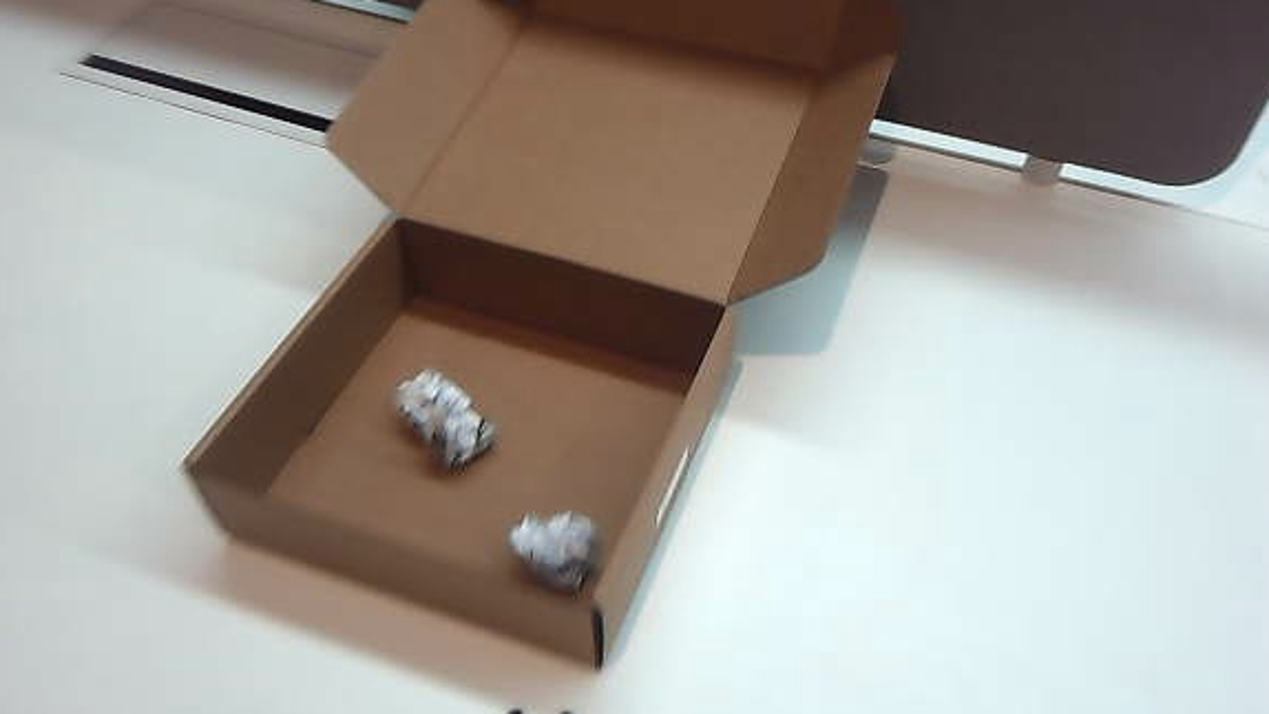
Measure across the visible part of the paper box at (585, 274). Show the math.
Real size ≈ 22.5 cm
Edges: (362, 178), (730, 337)
Apparent size = √((730 − 362)² + (337 − 178)²) = 401 px
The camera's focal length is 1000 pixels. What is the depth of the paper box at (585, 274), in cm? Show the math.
Depth = focal length × real size / apparent size = 1000 × 22.5 / 401 = 56.1 cm
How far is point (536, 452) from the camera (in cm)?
53.0
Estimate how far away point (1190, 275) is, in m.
0.612
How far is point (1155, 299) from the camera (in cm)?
59.9
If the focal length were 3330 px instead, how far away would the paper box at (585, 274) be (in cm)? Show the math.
Depth = focal length × real size / apparent size = 3330 × 22.5 / 401 = 186.8 cm
